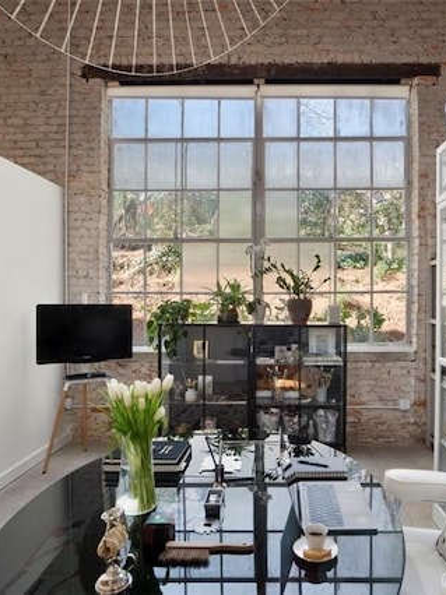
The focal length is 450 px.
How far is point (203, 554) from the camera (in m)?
1.387
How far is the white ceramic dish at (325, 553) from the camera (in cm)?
138.8
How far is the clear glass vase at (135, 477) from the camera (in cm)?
161.5
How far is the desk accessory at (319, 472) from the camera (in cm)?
202.1
